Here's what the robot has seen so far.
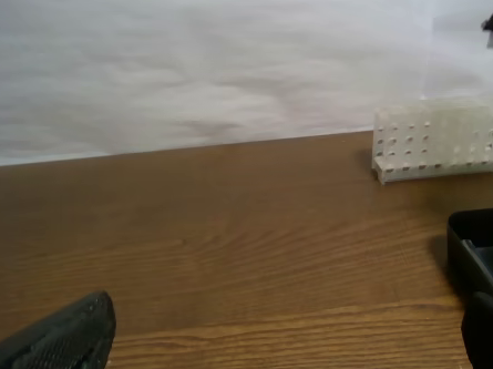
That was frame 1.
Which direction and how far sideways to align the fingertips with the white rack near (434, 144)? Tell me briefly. Around 17.0cm right.
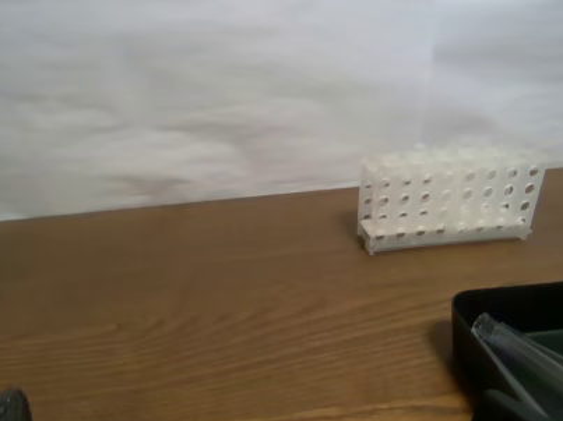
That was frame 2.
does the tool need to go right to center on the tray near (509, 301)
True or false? true
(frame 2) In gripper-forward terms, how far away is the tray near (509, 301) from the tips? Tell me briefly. Roughly 23.8cm ahead of the tips.
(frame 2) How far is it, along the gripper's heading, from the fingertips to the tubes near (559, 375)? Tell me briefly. 19.0cm in the pointing direction.
